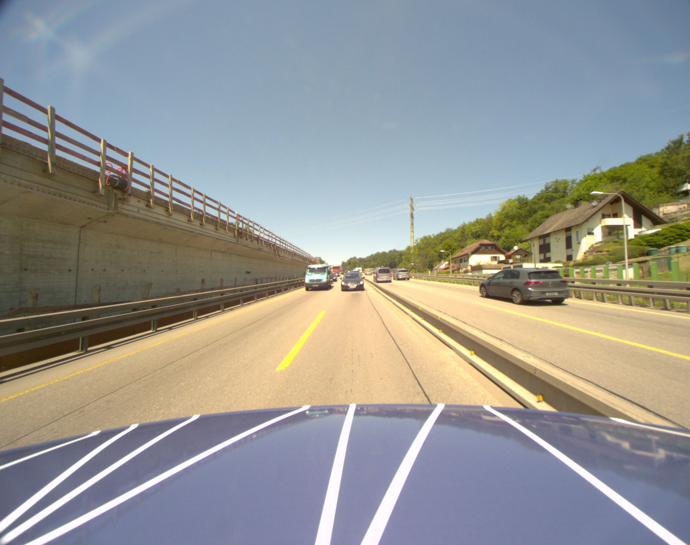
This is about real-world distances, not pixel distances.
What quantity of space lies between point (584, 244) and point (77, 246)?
5413 centimetres

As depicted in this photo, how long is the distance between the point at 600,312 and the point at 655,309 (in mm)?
2059

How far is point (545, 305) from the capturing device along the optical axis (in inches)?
336

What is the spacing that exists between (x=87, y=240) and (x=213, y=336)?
6415mm

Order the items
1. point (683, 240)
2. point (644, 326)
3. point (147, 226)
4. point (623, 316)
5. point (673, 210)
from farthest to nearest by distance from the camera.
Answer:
point (673, 210) > point (683, 240) > point (147, 226) > point (623, 316) > point (644, 326)

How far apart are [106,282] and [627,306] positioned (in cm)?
1959

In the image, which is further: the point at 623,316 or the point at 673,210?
the point at 673,210

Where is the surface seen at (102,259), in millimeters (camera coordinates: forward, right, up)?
(9955, -8957, 480)

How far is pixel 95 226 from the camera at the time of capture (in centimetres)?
924

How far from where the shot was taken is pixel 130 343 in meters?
7.11

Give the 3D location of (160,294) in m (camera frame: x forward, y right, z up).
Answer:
(12.92, -8.88, -1.06)

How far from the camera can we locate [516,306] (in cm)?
1061

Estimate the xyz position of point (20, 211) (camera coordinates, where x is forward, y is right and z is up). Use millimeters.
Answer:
(7185, -8556, 1604)

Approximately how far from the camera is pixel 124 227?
1011cm

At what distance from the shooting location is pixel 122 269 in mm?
10800

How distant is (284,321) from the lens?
30.2 ft

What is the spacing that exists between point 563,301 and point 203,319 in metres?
12.8

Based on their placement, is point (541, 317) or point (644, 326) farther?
point (541, 317)

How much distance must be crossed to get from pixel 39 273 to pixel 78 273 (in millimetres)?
1106

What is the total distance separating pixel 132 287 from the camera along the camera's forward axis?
11267mm

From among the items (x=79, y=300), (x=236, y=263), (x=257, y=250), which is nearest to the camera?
(x=79, y=300)

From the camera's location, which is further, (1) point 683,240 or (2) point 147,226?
(1) point 683,240

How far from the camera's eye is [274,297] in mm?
18118
